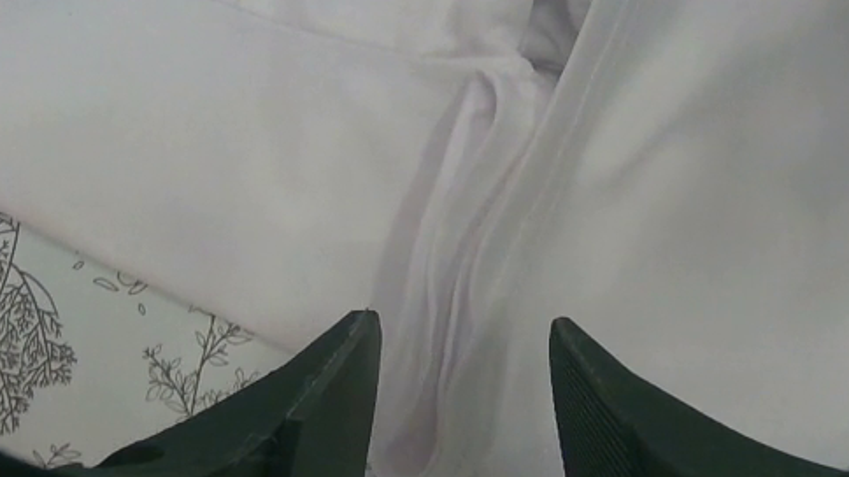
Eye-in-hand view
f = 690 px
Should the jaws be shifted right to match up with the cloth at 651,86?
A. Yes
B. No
A
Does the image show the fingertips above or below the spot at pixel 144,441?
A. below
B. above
B
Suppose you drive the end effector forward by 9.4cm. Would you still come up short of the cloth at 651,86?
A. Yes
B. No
B
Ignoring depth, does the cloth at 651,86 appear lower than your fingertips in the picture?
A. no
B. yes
A
